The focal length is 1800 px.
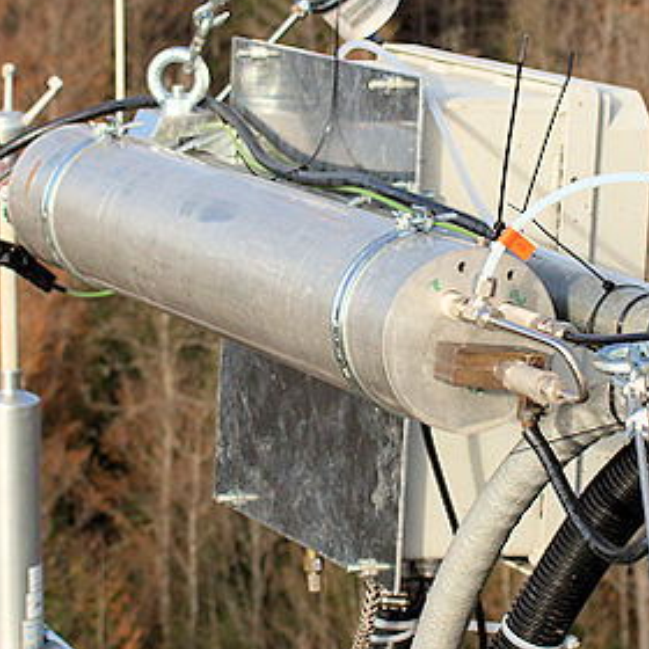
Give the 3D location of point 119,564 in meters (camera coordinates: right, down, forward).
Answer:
(-2.97, 3.48, 26.23)

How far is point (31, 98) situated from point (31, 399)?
2605 cm

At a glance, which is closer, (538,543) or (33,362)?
(538,543)

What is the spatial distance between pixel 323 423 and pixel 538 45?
31.0m

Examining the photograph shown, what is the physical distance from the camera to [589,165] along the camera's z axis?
3660 mm

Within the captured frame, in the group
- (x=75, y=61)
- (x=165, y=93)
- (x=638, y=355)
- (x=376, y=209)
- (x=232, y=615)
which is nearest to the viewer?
(x=638, y=355)

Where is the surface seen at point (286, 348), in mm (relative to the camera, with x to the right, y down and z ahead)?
(-65, 41, 3078)

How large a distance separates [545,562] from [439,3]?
40.5 meters

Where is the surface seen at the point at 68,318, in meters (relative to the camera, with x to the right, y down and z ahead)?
(-4.07, -0.09, 28.78)

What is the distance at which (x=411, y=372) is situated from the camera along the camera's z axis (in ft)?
8.99

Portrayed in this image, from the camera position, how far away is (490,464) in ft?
12.2

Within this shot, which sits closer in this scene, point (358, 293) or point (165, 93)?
point (358, 293)

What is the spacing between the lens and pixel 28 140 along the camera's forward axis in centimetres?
415

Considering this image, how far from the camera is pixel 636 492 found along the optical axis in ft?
8.91

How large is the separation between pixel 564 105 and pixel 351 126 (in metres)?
0.44

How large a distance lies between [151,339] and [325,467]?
81.5 ft

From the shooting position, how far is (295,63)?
12.8ft

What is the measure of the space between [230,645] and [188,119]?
21.7 m

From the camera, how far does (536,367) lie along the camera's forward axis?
2649 mm

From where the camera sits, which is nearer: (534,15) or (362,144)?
(362,144)

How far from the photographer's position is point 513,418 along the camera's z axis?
2.81m

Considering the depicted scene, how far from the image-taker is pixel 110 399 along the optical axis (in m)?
30.8

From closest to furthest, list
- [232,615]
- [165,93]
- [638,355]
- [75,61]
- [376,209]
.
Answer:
[638,355]
[376,209]
[165,93]
[232,615]
[75,61]
